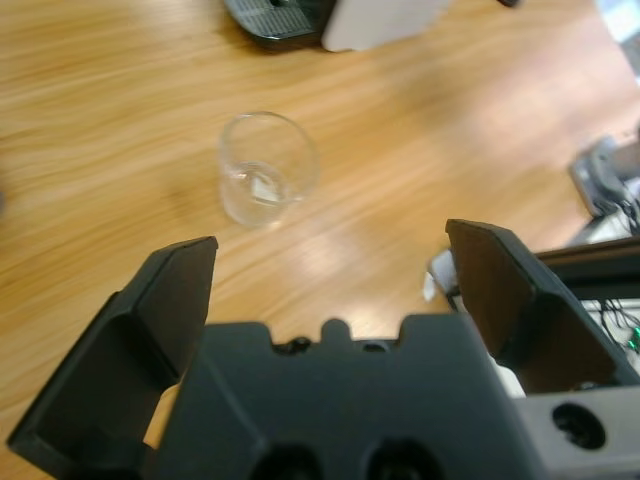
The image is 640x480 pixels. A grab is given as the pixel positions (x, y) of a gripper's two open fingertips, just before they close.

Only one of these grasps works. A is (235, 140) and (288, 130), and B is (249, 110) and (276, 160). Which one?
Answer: B

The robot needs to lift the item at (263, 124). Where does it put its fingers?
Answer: [[205, 155], [303, 132]]

